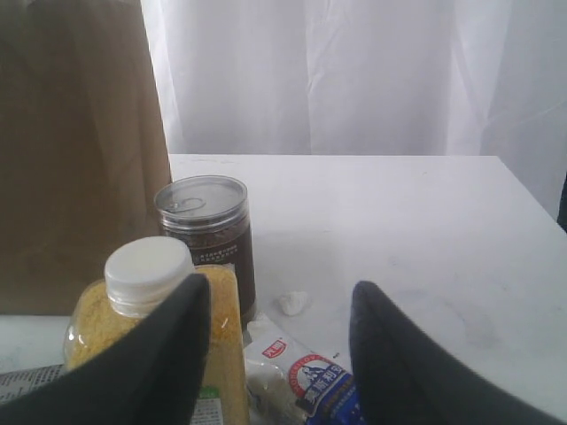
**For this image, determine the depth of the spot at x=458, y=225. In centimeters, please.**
51.2 cm.

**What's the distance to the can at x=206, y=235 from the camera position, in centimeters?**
Somewhere near 32.5 cm.

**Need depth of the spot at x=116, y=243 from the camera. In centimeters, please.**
38.2 cm or so.

